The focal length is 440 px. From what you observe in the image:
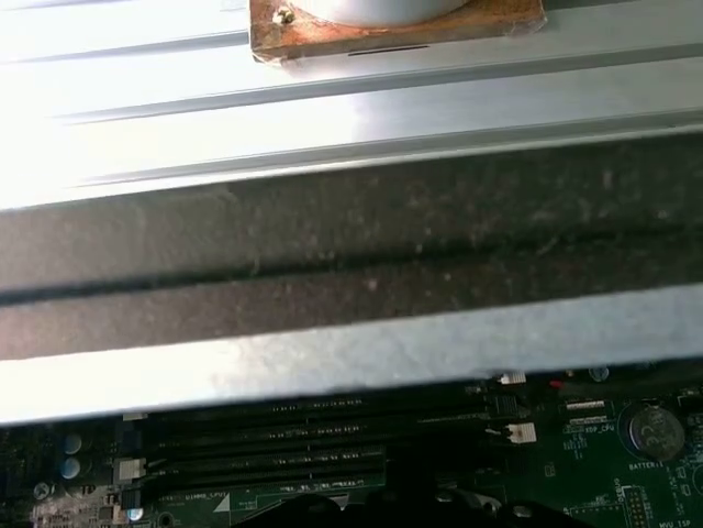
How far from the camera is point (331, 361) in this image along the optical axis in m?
0.035

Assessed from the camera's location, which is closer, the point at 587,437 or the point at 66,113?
the point at 587,437

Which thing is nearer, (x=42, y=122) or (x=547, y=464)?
(x=547, y=464)

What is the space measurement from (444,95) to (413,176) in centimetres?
21.9

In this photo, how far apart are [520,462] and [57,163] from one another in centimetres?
26.9

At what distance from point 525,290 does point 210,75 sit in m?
0.251

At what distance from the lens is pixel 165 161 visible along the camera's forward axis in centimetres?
23.1

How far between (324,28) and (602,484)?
0.249 m

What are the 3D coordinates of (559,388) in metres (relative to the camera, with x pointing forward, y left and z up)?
(0.171, -0.083, -0.047)

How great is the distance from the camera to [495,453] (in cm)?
16.6

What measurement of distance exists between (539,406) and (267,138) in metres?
0.182

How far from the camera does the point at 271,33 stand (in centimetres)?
23.4

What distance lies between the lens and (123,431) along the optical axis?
0.170m

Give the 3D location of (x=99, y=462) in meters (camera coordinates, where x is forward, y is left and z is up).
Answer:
(0.173, 0.101, -0.077)

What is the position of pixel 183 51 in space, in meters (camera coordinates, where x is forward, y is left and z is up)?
(0.246, 0.095, 0.125)

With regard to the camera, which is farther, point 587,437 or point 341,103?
point 341,103

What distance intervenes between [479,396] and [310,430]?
0.068 metres

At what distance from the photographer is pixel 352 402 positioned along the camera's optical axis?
0.573 ft

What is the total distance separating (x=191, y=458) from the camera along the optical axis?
0.171m

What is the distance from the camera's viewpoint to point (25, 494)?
173 mm

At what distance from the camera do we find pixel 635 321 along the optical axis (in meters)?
0.035
